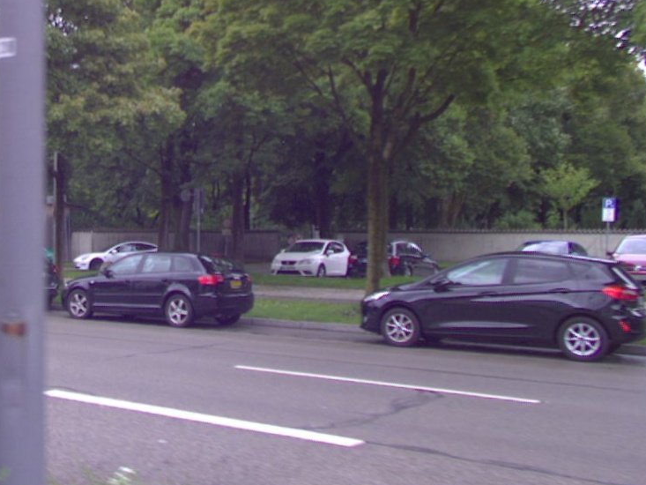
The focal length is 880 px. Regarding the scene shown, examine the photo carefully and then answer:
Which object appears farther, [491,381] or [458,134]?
[458,134]

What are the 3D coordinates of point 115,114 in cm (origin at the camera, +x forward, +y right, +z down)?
(1996, -477, -290)

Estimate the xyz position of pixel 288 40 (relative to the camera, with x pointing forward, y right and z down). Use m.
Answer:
(15.99, -0.64, -3.52)

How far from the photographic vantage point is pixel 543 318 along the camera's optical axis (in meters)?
13.2

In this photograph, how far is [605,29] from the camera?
50.7 ft

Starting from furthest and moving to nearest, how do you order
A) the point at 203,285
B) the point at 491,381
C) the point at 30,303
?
the point at 30,303, the point at 203,285, the point at 491,381

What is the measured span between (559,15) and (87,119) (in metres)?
9.92

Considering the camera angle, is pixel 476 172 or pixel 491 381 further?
pixel 476 172

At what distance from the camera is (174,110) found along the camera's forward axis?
20.6 m

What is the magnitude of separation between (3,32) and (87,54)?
1911 cm

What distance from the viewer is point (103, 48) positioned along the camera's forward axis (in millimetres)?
21297

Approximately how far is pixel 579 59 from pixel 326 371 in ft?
32.9

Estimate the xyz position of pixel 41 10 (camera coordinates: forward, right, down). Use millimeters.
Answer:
(2690, -890, -727)

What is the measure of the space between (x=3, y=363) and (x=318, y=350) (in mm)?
5087

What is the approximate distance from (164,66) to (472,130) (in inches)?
999

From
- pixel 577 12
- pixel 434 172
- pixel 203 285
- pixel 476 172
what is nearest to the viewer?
pixel 577 12

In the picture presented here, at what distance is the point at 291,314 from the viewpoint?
62.1 ft

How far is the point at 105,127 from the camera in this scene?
779 inches

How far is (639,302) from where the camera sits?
13.3 metres

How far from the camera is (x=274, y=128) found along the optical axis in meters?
24.5

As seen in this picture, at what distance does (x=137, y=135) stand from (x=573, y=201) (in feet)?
97.5

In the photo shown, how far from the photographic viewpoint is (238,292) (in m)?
16.5
